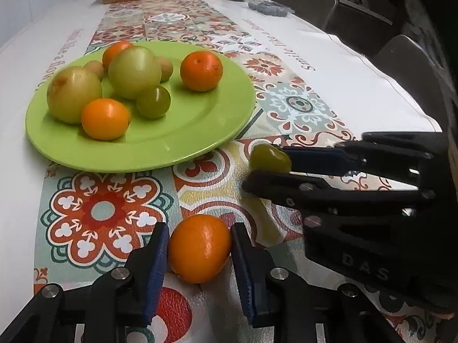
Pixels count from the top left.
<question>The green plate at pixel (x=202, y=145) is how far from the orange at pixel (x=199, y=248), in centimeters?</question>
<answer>7.4 centimeters</answer>
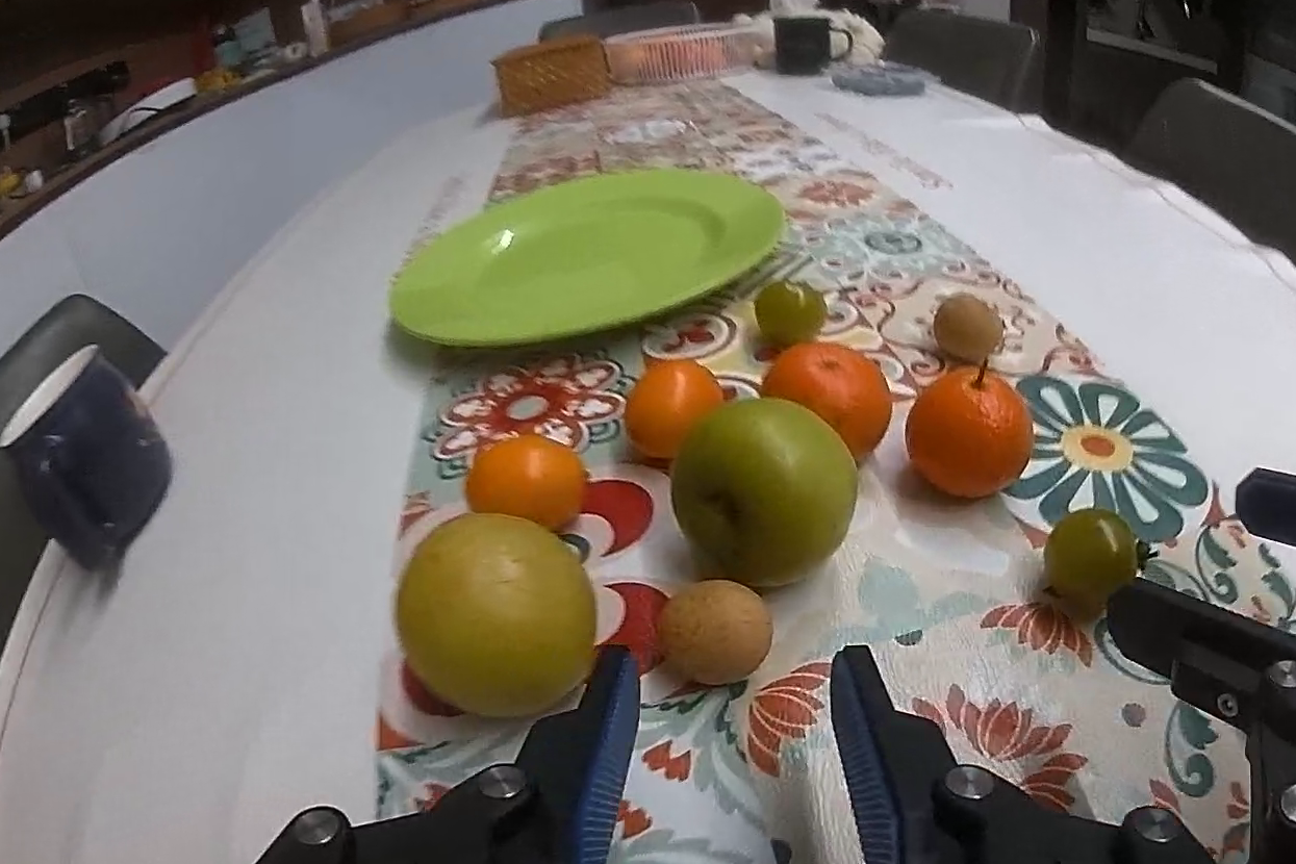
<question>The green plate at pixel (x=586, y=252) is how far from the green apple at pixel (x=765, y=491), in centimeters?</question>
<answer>25.2 centimeters</answer>
